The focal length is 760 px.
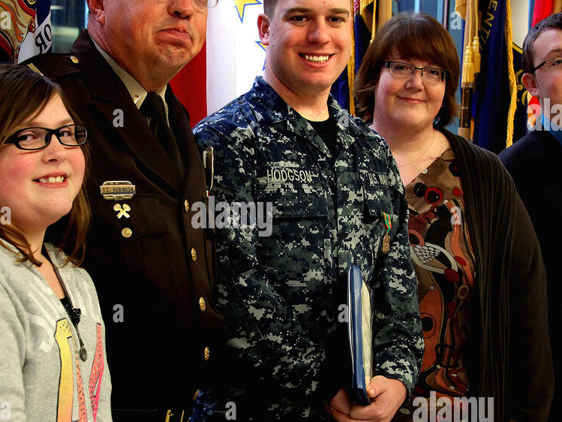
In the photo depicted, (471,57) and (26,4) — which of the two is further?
(471,57)

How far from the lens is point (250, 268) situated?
1.74m

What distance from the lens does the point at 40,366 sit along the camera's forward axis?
3.85ft

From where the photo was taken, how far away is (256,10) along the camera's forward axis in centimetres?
276

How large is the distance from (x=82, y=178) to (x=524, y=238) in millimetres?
1436

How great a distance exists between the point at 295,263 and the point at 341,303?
5.8 inches

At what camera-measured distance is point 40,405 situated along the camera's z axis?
3.86 ft

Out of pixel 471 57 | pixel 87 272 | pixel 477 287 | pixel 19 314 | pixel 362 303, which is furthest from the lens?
pixel 471 57

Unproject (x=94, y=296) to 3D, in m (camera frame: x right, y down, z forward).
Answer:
(-0.35, 0.16, 1.42)

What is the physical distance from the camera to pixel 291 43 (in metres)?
1.91

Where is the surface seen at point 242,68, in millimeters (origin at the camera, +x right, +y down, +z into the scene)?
(-139, -510, 2759)

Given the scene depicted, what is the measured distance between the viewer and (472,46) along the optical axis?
3.56 metres

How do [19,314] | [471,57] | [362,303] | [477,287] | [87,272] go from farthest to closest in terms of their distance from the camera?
[471,57], [477,287], [362,303], [87,272], [19,314]

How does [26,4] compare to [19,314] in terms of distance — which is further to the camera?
[26,4]

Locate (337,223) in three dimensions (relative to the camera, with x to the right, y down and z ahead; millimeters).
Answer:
(137, 31, 1877)

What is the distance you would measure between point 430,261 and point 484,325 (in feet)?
0.76

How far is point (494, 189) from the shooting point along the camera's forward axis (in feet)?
7.46

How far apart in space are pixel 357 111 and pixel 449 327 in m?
0.72

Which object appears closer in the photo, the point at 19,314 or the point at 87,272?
the point at 19,314

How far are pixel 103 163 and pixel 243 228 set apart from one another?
370 millimetres

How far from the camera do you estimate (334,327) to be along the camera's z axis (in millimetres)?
1810

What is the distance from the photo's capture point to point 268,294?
173 centimetres

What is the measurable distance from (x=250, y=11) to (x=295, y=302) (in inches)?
53.2
